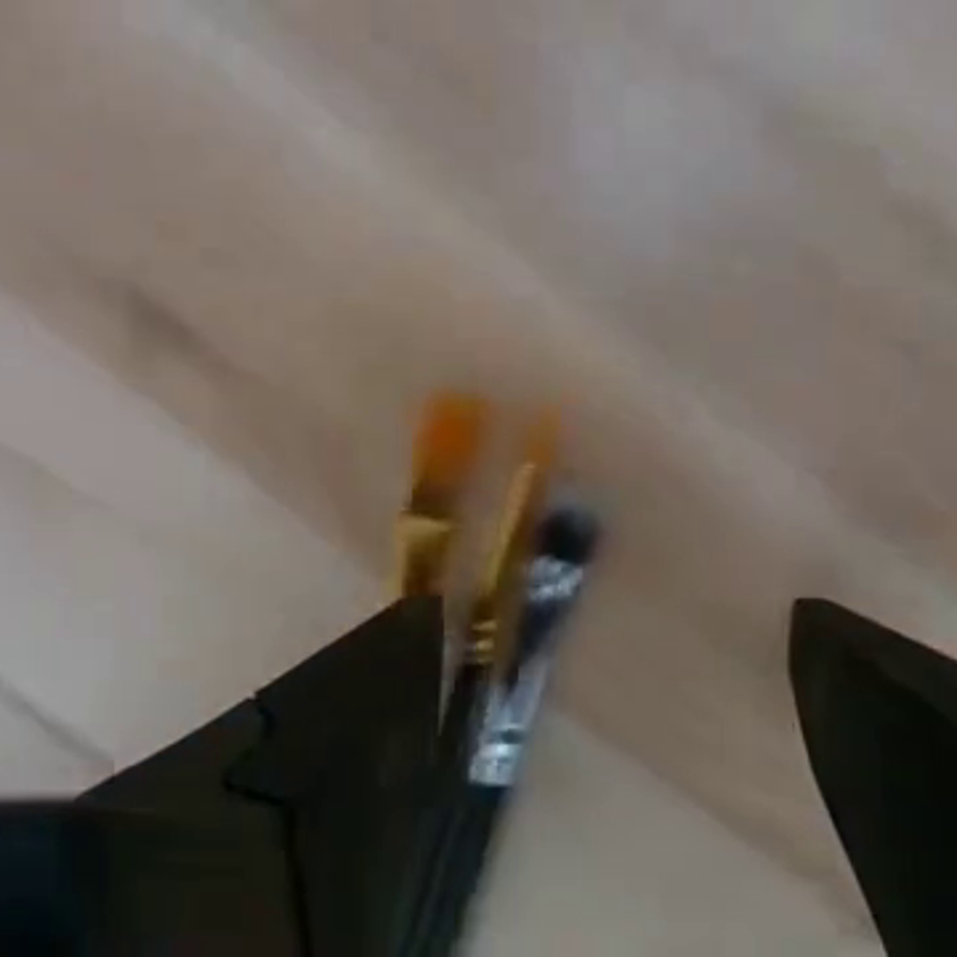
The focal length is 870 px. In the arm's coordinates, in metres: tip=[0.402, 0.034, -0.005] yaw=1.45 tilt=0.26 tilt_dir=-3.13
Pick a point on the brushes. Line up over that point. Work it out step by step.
Brushes: at (498, 626)
Where the gripper would land: (619, 614)
Offset right in the image ≈ -0.017 m
Offset up in the image ≈ -0.001 m
Image right, in the arm's axes = (cos(yaw), sin(yaw)) = (cos(1.45), sin(1.45)) = (0.121, 0.993)
Image up, in the arm's axes = (-sin(yaw), cos(yaw)) = (-0.993, 0.121)
Move = offset right · image right + offset up · image up = -0.017 · (0.121, 0.993) + (-0.001) · (-0.993, 0.121) = (-0.001, -0.017) m
New position = tip + move = (0.402, 0.034) + (-0.001, -0.017) = (0.401, 0.017) m
Length of the move = √((-0.001)² + (-0.017)²) = 0.017 m
Lined up before the move (within 0.02 m)? 0.017 < 0.02, so yes
